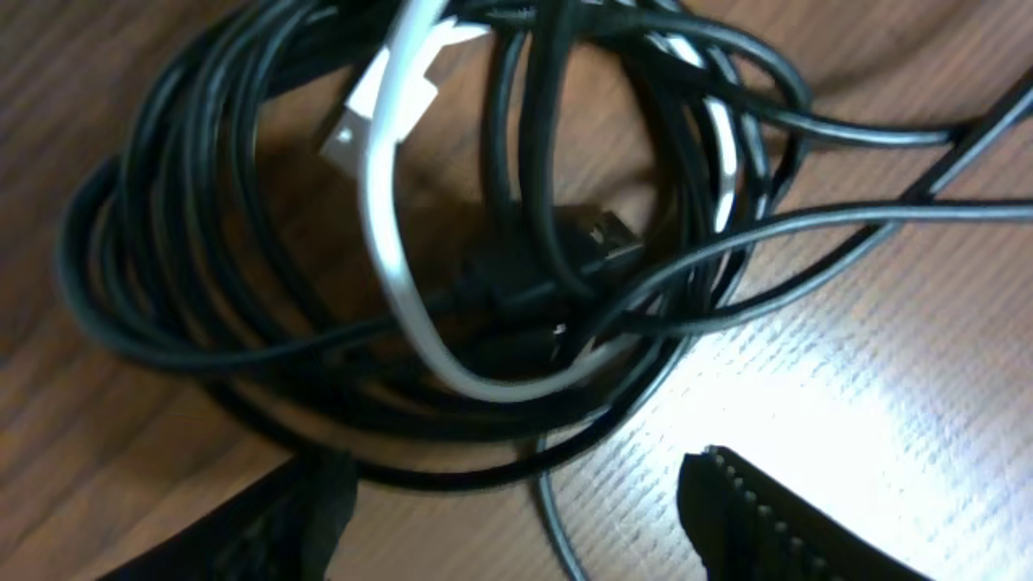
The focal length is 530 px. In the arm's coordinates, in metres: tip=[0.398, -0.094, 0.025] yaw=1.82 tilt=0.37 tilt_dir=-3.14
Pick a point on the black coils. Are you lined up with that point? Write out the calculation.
Black coils: pixel (192, 307)
Spot straight below the gripper: (506, 433)
Offset right in the image ≈ -0.067 m
Offset up in the image ≈ 0.027 m
Image right, in the arm's axes = (cos(yaw), sin(yaw)) = (cos(1.82), sin(1.82)) = (-0.247, 0.969)
Image up, in the arm's axes = (-sin(yaw), cos(yaw)) = (-0.969, -0.247)
Move = offset right · image right + offset up · image up = -0.067 · (-0.247, 0.969) + 0.027 · (-0.969, -0.247) = (-0.010, -0.072) m
New position = tip + move = (0.398, -0.094) + (-0.010, -0.072) = (0.388, -0.166) m
Distance to move = √((-0.010)² + (-0.072)²) = 0.073 m
Lined up (within 0.02 m)? 0.073 ≥ 0.02, so no
